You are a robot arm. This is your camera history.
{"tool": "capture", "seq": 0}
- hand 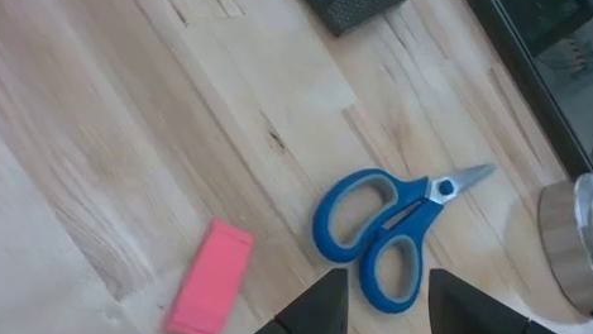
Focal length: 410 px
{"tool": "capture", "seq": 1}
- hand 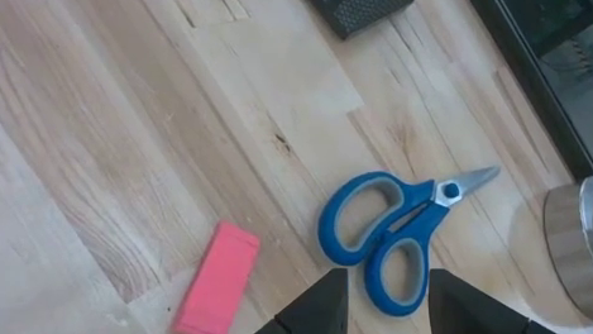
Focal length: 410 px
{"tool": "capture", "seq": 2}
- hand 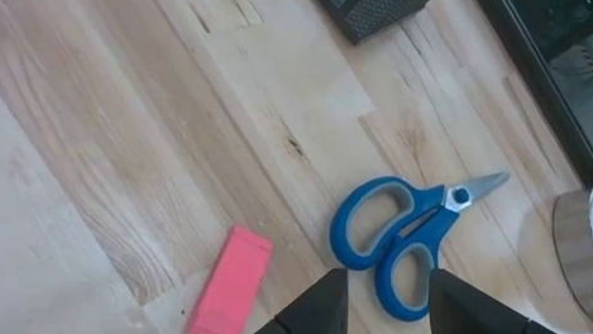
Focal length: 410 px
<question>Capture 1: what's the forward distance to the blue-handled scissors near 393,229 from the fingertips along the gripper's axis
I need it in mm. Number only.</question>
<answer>118</answer>
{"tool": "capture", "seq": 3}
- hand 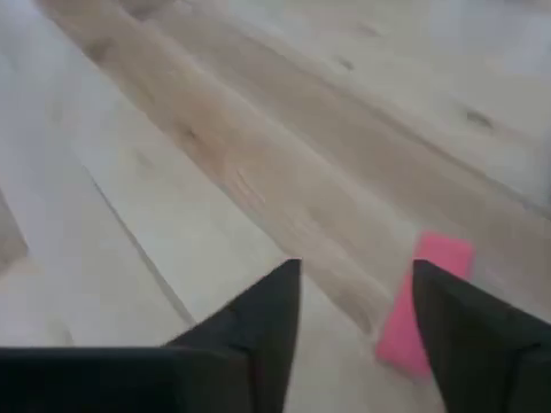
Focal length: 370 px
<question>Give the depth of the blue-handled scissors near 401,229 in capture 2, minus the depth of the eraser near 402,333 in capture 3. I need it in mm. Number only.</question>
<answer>99</answer>
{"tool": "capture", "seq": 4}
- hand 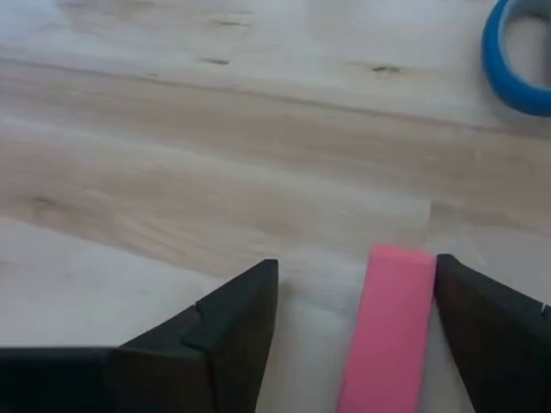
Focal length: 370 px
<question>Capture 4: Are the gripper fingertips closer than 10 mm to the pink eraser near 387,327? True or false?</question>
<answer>false</answer>
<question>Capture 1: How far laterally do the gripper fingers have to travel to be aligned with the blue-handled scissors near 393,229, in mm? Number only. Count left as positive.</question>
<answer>-14</answer>
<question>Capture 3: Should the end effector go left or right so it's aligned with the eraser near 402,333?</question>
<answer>right</answer>
